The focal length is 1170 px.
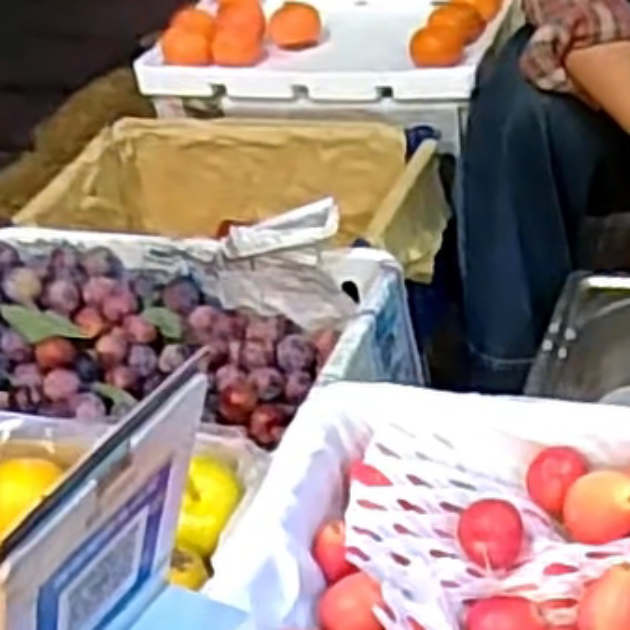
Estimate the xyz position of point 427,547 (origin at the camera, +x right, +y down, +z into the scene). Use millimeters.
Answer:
(67, 139, 689)

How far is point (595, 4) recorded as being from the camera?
116.2 centimetres

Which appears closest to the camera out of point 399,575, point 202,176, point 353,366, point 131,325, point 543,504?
point 399,575

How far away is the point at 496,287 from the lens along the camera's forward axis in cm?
129.8

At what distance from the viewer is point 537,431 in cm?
72.6

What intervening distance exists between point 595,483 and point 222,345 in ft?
1.737

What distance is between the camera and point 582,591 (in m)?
0.648

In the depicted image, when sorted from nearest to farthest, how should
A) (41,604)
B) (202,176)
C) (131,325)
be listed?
(41,604), (131,325), (202,176)

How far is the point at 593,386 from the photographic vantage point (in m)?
1.263

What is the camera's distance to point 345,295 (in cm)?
115.6

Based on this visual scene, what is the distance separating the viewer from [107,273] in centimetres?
121.0

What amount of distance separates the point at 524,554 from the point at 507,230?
647 millimetres

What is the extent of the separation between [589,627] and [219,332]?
597 millimetres

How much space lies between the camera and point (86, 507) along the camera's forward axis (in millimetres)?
413

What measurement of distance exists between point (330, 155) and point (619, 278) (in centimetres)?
38.5

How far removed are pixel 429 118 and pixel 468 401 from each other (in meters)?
0.718

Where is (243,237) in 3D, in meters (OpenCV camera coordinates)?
(-0.067, -0.072, 1.147)

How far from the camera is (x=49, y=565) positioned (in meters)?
0.409

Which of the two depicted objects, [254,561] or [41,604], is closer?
[41,604]

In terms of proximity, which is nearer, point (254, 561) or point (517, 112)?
point (254, 561)

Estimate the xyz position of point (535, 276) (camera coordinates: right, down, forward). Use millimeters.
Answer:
(242, -42, 1276)

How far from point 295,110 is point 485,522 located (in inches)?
34.21

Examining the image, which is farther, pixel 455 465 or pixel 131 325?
pixel 131 325
